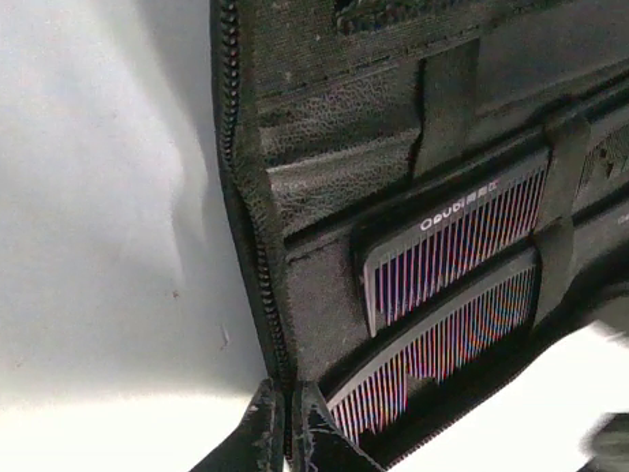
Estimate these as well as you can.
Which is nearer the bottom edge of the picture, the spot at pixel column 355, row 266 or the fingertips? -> the fingertips
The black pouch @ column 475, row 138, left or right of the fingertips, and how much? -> 4.8 cm to the right
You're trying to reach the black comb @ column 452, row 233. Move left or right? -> right
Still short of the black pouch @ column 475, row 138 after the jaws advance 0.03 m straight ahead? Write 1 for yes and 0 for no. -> 1
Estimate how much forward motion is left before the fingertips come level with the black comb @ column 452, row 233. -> about 3.6 cm
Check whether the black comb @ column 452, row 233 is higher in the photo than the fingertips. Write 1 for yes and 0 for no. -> 1
